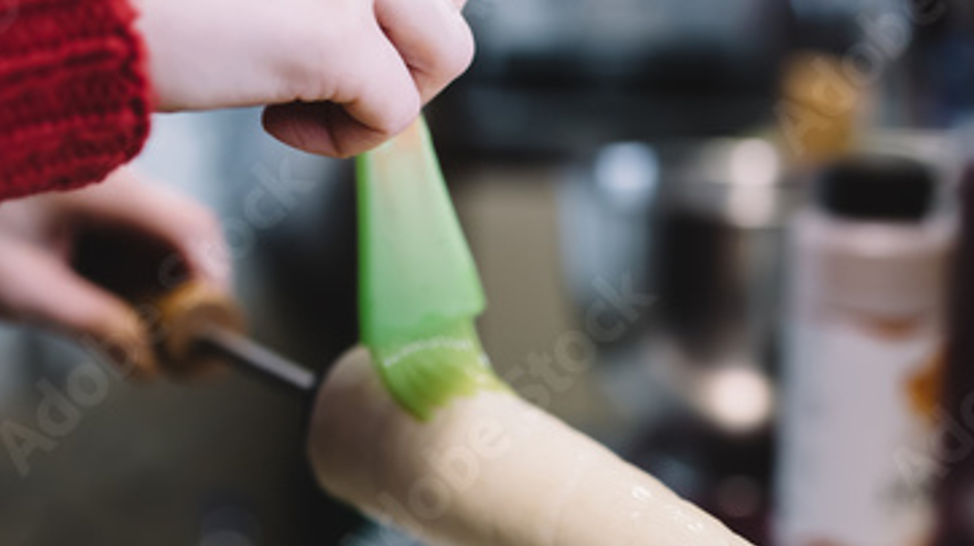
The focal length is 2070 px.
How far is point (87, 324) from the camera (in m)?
0.98
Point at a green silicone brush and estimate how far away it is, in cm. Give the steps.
Pixel: (418, 278)
Edges: (394, 138), (439, 407)
Size in the image = sqrt((439 - 394)^2 + (407 - 138)^2) = 273 px
Actual size: about 9.9 cm
Depth = focal length * actual size / size in the image = 2070 * 9.9 / 273 = 75.1 cm
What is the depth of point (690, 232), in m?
1.19
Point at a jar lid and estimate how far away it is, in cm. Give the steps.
Pixel: (875, 189)
Edges: (816, 189), (934, 189)
Size in the image = 934 - 816 = 118 px
Actual size: about 5.9 cm
Depth = focal length * actual size / size in the image = 2070 * 5.9 / 118 = 103.5 cm
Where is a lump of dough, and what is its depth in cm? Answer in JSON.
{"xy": [531, 504], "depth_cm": 73.5}
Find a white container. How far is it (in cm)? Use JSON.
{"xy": [862, 394], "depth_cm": 102.7}
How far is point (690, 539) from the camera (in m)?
0.70
